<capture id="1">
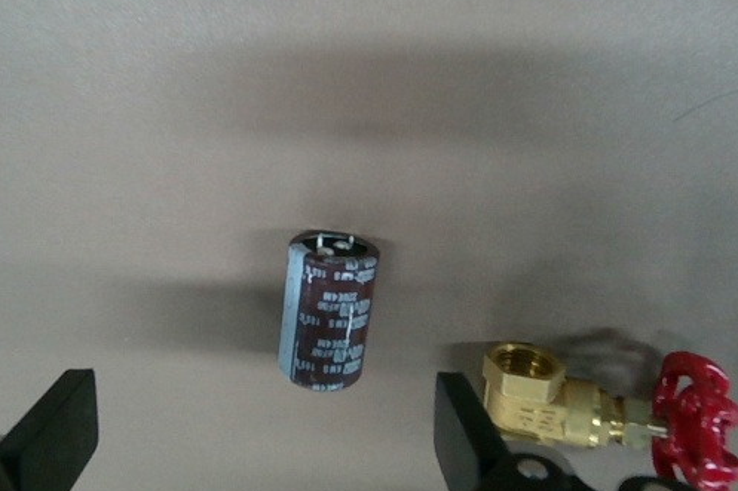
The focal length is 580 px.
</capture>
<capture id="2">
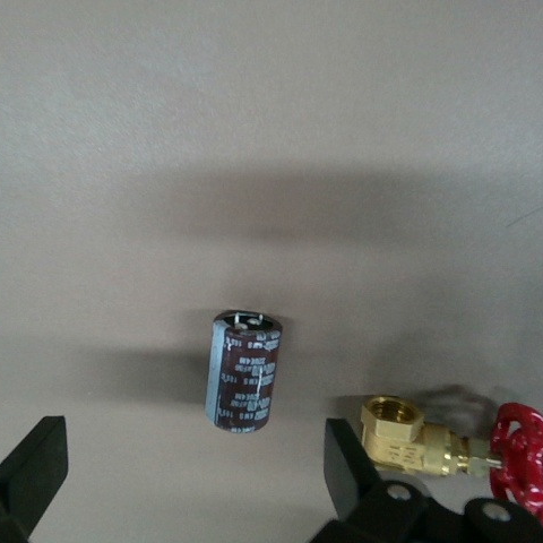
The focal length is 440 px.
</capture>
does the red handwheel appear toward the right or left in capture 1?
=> right
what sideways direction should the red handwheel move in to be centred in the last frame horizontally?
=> left
